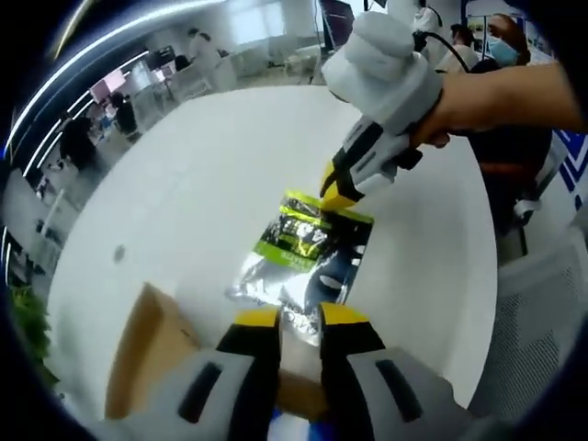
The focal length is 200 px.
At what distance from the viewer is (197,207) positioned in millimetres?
285

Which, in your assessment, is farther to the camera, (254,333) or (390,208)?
(390,208)

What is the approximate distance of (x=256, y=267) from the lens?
0.214 metres

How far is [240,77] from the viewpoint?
3.532 m

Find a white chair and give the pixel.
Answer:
[542, 313]

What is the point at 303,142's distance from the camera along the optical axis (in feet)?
1.115

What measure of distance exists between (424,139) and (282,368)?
24.3 cm

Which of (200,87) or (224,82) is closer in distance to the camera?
(200,87)

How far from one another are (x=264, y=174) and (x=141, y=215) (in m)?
0.274

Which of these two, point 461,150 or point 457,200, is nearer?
point 457,200

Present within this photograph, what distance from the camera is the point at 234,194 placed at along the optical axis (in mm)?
287

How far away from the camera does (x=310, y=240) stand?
226mm

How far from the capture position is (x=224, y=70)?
2636 mm

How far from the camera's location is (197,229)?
259 mm

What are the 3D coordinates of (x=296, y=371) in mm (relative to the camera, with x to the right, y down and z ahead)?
(-5, 148, 147)

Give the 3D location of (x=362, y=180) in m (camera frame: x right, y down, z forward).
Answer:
(0.053, -0.034, 0.161)

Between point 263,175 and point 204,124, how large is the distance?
1.182ft

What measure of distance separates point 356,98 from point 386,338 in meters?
0.212
